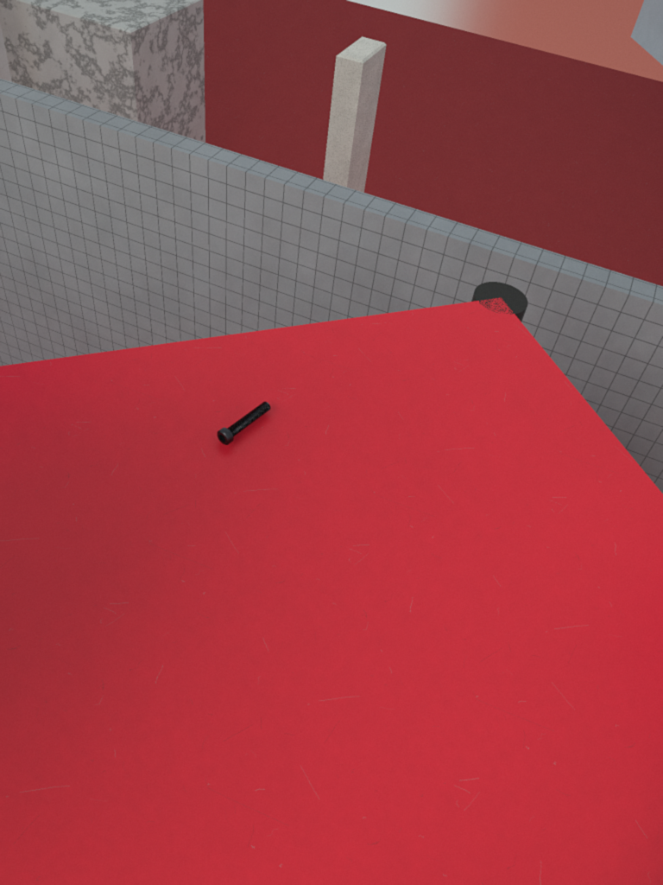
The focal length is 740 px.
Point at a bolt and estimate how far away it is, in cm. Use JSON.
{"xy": [242, 423], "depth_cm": 20.4}
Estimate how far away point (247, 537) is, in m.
0.183
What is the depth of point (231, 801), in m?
0.140
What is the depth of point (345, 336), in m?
0.242
